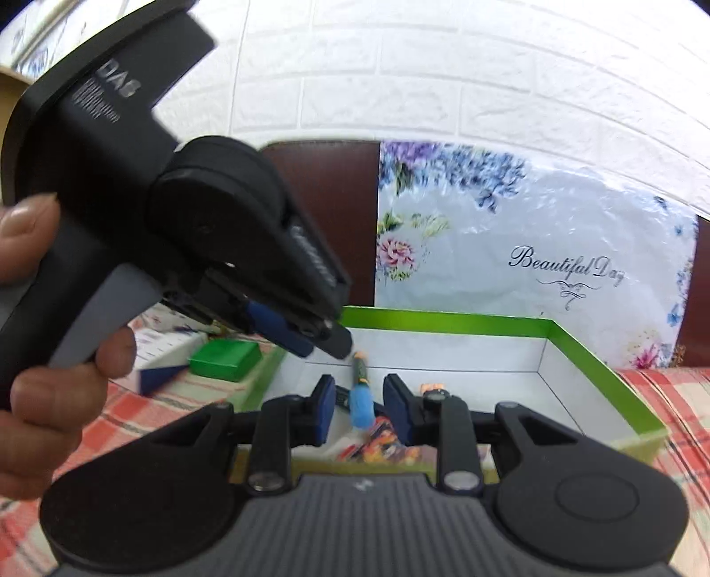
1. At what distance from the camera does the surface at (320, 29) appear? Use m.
approx. 0.310 m
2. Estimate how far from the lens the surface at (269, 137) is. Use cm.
approx. 36.6 cm
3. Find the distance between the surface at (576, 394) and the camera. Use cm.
approx. 25.4 cm
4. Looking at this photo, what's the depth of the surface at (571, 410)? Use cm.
approx. 25.7 cm
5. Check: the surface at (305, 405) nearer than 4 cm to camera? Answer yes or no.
no
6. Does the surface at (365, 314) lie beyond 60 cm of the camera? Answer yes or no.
no
